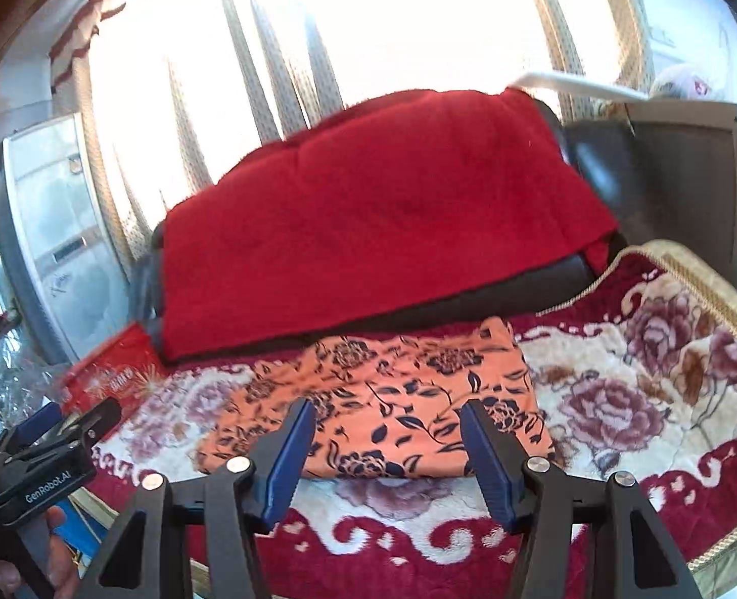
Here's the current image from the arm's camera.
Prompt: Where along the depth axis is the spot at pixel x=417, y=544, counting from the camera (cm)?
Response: The camera is separated from the spot at pixel x=417, y=544 by 22.3 centimeters.

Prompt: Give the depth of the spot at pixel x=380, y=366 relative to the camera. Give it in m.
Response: The spot at pixel x=380, y=366 sits 0.453 meters from the camera.

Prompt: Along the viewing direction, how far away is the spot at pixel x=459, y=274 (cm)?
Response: The distance between the lens and the spot at pixel x=459, y=274 is 58.6 centimeters.

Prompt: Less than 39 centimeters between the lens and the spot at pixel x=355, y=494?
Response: yes

